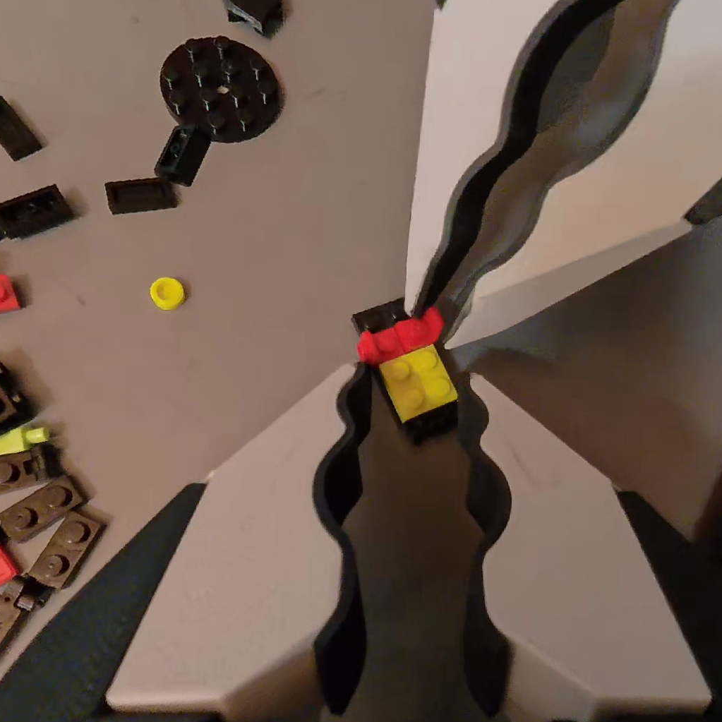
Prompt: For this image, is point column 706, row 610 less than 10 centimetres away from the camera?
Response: yes

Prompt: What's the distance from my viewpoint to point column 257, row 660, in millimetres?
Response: 65

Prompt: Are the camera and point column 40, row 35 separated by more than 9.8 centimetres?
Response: yes

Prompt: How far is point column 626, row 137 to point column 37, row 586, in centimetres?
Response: 15

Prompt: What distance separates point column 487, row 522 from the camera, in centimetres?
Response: 11

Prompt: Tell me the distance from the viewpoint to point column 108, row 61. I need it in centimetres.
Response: 18

